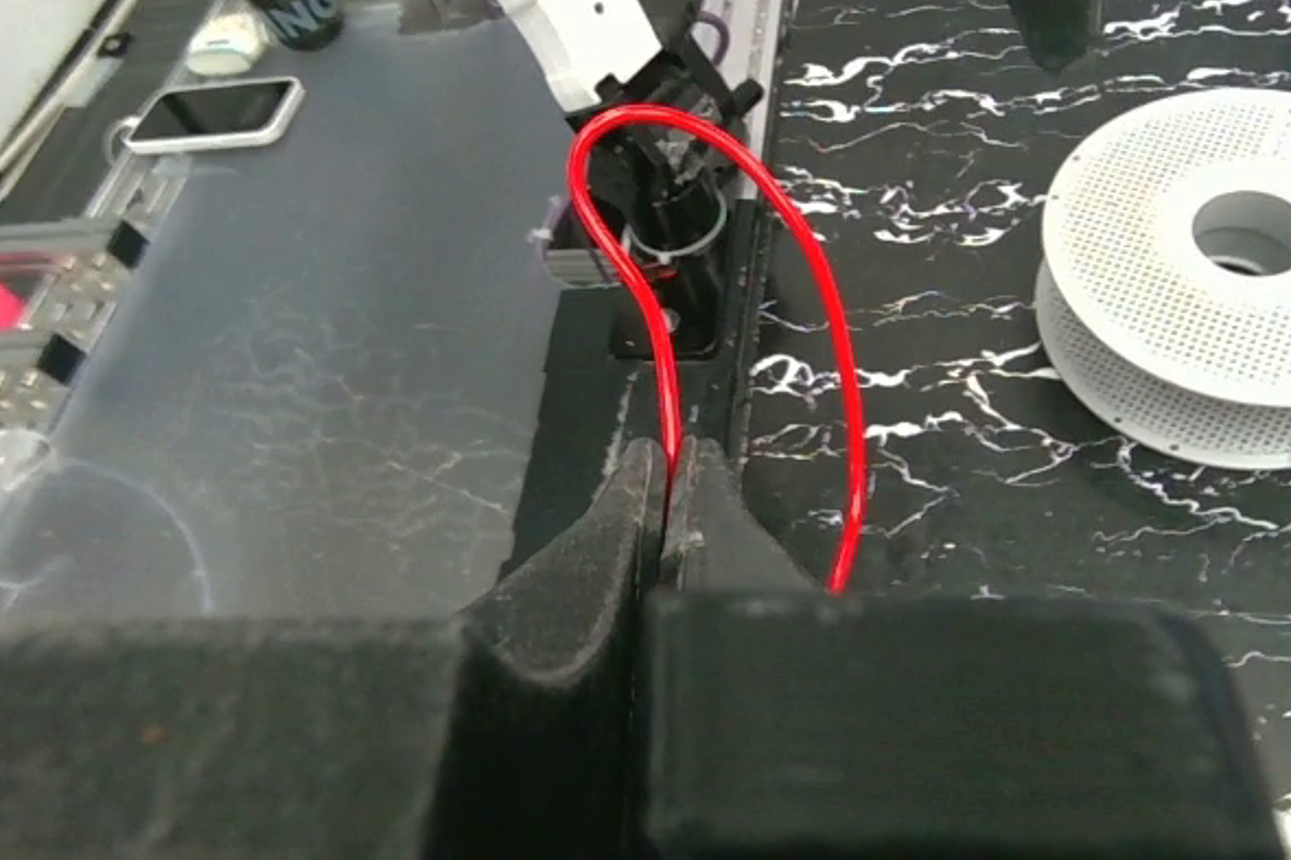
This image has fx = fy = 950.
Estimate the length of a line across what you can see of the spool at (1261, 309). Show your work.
Physical span ≈ 20.3 cm
Endpoints: (1246, 466), (1283, 92)
Apparent span = √((1283 - 1246)² + (466 - 92)²) = 376 px
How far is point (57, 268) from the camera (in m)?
0.754
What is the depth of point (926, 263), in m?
0.583
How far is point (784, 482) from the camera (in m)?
0.522
